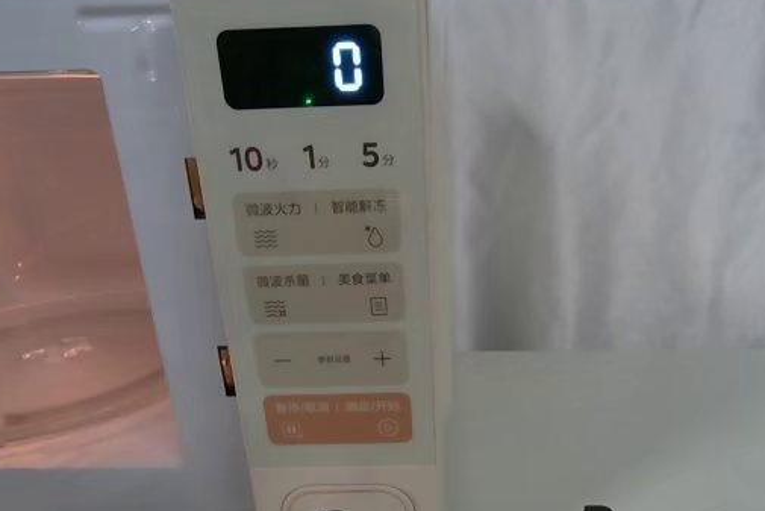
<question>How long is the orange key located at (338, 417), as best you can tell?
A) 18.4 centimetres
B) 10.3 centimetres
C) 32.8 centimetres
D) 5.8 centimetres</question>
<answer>D</answer>
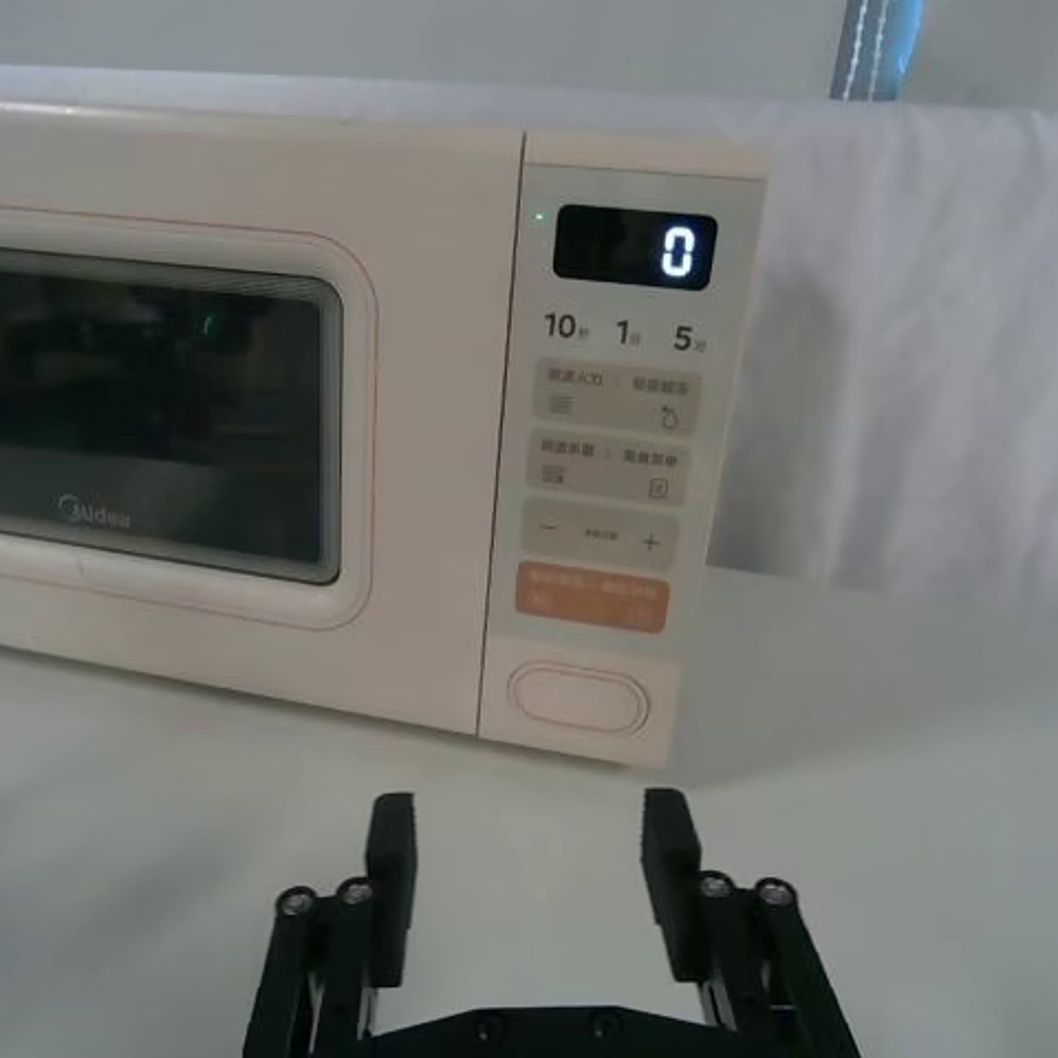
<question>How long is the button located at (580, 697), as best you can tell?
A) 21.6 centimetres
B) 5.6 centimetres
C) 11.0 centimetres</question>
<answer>B</answer>
